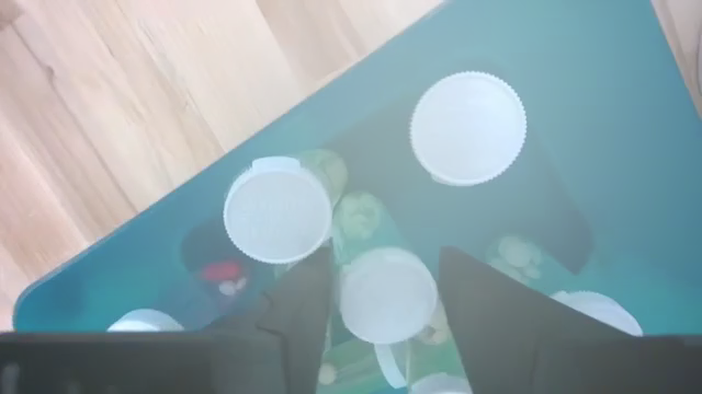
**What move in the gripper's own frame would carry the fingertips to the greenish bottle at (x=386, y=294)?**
2 millimetres left / 1 millimetre down / 17 millimetres back

